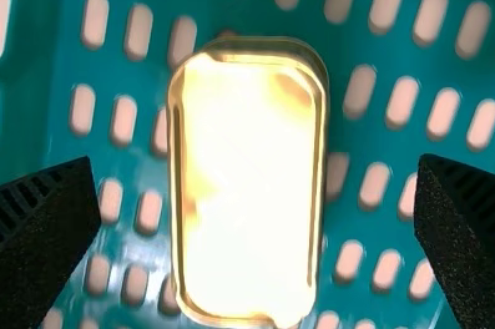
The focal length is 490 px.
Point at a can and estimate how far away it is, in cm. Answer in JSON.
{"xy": [247, 183], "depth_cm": 15.6}
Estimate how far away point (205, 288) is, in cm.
16.7
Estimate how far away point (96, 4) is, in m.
0.19
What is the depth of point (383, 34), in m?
0.19
